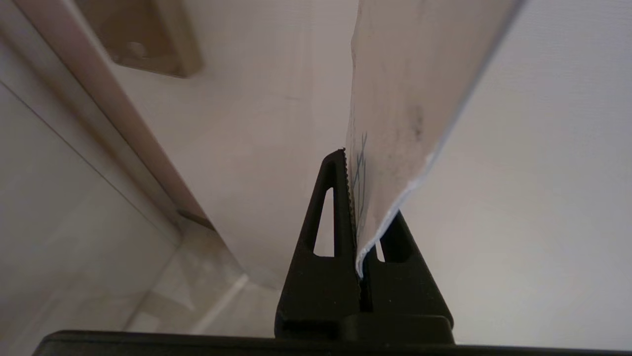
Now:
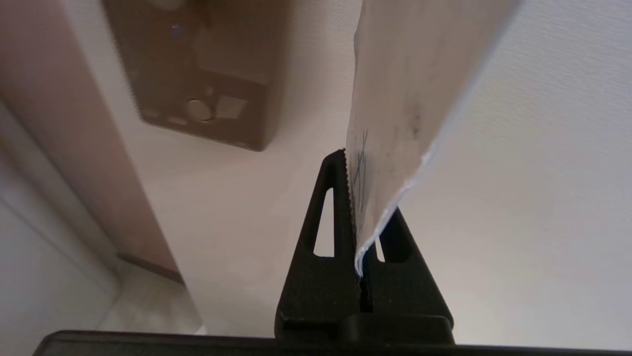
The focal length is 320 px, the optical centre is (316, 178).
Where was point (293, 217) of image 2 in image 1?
[250, 144]
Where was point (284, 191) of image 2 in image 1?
[233, 119]
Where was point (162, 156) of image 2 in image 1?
[150, 99]
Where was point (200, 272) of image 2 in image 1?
[215, 209]
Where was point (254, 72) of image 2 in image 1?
[155, 16]
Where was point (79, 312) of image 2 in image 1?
[148, 253]
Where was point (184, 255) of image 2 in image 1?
[198, 192]
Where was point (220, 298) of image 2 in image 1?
[240, 236]
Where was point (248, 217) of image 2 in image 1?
[222, 148]
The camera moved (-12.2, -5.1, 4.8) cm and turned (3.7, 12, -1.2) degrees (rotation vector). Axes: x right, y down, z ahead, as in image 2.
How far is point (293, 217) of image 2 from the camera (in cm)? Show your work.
In image 1: (250, 144)
Lens distortion: small
With the camera's turn undone = (250, 144) rotated by (-3.7, -12, 1.2) degrees = (177, 161)
Shift in x = 177 - 293 = -116 px
Pixels from centre = 177 - 316 = -139 px
Depth = (focal length · move right - pixels from centre · move ahead) / shift = (320 · (-12.2) - (-139) · 4.8) / (-116) = (-3904 - (-667.2)) / (-116) = -3236.8 / (-116) = 27.9 cm
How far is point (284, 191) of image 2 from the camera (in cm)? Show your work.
In image 1: (233, 119)
Lens distortion: small
With the camera's turn undone = (233, 119) rotated by (-3.7, -12, 1.2) degrees = (159, 134)
Shift in x = 159 - 284 = -125 px
Pixels from centre = 159 - 316 = -157 px
Depth = (focal length · move right - pixels from centre · move ahead) / shift = (320 · (-12.2) - (-157) · 4.8) / (-125) = (-3904 - (-753.6)) / (-125) = -3150.4 / (-125) = 25.2 cm
